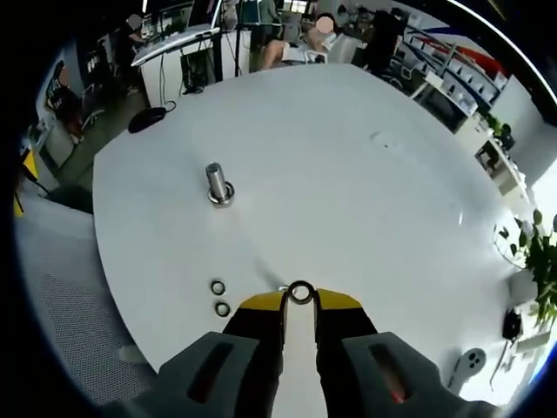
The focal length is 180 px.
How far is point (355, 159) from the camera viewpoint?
32.3cm

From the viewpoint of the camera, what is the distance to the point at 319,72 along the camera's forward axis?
55.6 cm

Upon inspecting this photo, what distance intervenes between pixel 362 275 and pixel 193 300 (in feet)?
0.70

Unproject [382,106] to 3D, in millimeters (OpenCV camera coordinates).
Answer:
(300, -343, 487)

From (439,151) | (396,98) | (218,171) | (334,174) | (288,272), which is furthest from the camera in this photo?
(396,98)

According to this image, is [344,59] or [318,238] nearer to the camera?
[318,238]

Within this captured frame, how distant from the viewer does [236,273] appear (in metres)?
0.20

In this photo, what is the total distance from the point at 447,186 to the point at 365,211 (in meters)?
0.31

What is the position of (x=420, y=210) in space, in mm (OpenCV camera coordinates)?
(248, 0, 292)

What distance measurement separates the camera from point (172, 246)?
0.662 feet

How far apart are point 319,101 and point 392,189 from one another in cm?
29.5

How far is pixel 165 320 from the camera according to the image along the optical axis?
0.508 ft

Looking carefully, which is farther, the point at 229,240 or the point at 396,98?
the point at 396,98

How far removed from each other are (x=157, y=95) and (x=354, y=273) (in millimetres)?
2216

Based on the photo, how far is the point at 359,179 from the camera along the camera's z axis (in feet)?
0.98

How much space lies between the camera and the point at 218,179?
19.8 cm

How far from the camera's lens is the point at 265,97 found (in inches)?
15.57

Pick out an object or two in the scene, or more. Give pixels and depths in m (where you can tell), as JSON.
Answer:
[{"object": "washer", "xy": [301, 292]}, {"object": "chunky metal post", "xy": [217, 183], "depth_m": 0.202}, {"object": "white table", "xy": [365, 192], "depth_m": 0.288}]
